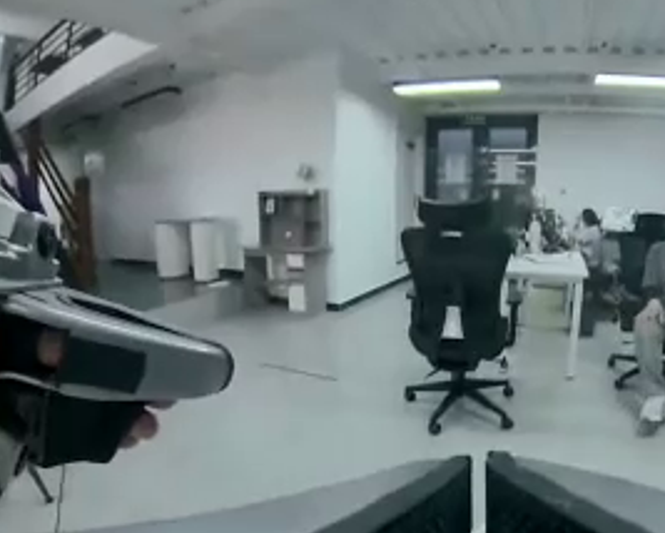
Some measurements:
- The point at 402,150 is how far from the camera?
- Somewhere near 179.9 in.
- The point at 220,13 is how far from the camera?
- Somewhere near 106.4 in.
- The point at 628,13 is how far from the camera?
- Somewhere near 76.6 in.
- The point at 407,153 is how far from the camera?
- Somewhere near 183.3 in.
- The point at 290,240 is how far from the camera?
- Somewhere near 155.0 in.
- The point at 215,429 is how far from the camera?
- Somewhere near 77.6 in.
